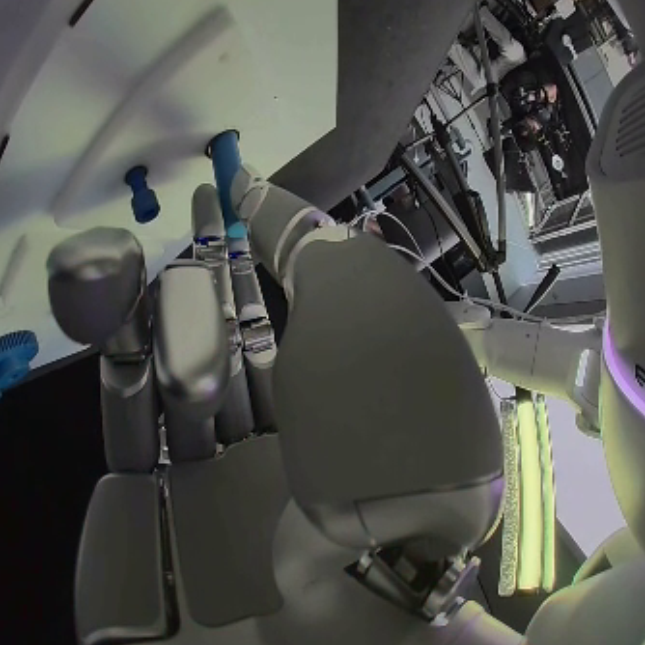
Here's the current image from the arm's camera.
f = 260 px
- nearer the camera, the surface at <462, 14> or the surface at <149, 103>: the surface at <149, 103>
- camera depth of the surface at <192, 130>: 0.102 metres
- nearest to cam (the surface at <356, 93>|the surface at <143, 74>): the surface at <143, 74>
